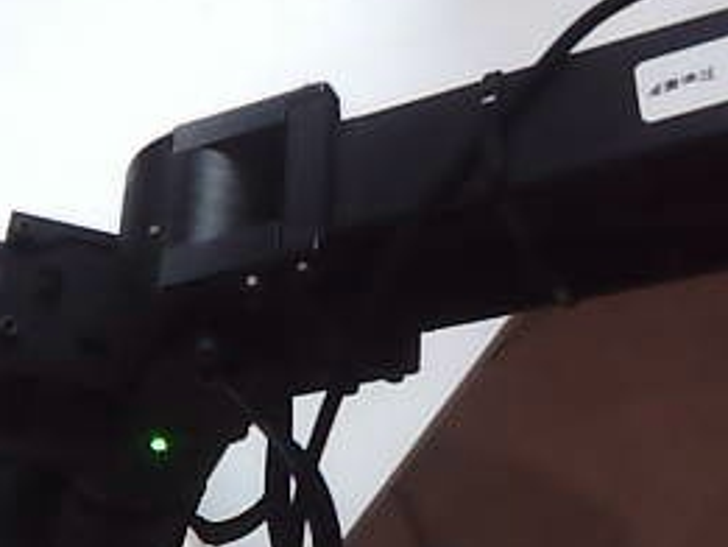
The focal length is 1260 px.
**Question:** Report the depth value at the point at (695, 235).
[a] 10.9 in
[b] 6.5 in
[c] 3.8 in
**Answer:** [a]

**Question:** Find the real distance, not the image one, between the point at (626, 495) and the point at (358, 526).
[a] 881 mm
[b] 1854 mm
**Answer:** [a]

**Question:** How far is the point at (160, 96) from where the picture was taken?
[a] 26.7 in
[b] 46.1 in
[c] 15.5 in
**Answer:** [a]

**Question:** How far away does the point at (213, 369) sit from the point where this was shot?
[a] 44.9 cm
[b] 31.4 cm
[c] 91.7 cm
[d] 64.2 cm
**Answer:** [b]

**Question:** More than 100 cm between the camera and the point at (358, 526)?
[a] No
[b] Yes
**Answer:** [a]

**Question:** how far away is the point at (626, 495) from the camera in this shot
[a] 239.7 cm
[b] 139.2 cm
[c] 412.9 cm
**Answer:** [b]

